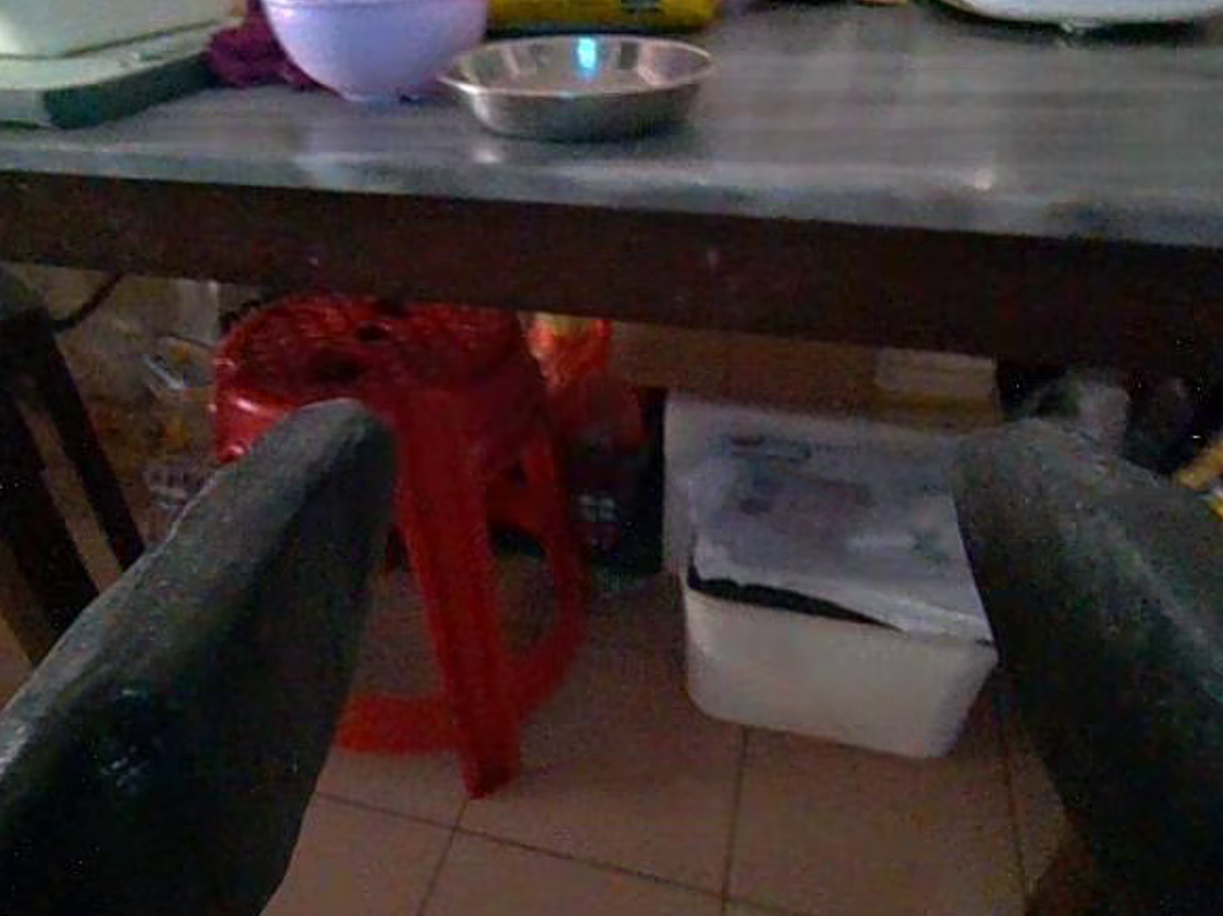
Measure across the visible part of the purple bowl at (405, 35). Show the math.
Actual size ≈ 12.5 cm
Endpoints: (278, 40), (482, 32)
Apparent size = √((482 − 278)² + (40 − 32)²) = 204 px
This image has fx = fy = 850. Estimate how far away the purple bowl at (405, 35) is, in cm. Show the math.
Depth = focal length × actual size / apparent size = 850 × 12.5 / 204 = 52.1 cm
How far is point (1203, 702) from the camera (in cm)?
6.1
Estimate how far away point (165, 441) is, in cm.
104.5
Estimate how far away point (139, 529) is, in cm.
117.2
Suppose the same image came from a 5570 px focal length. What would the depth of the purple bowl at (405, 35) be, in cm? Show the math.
Depth = focal length × actual size / apparent size = 5570 × 12.5 / 204 = 341.3 cm
